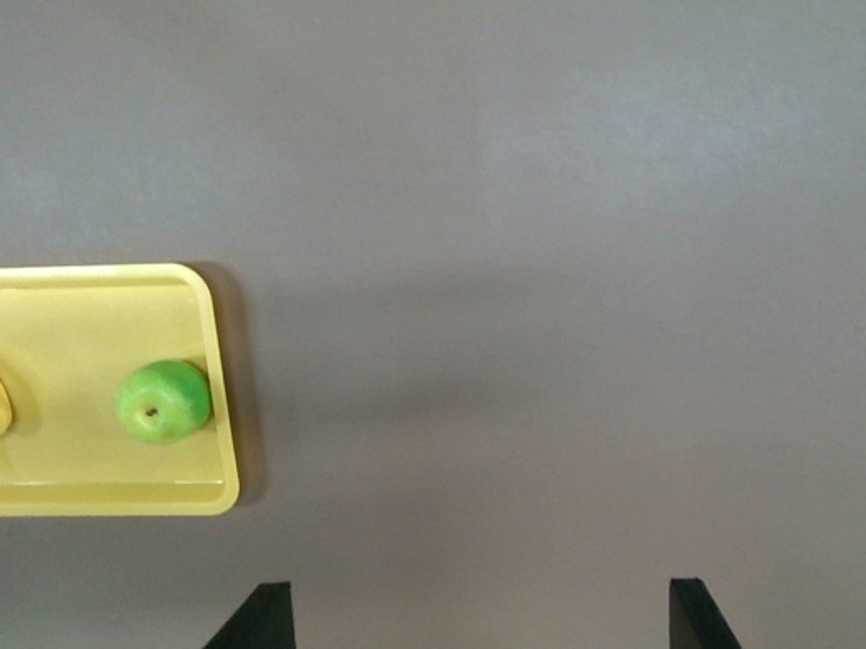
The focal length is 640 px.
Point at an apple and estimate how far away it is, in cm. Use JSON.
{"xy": [164, 398], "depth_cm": 59.8}
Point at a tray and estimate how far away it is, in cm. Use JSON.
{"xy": [108, 492], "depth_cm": 68.6}
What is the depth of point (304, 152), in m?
0.600
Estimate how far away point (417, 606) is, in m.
0.714
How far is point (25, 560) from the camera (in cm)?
73.2
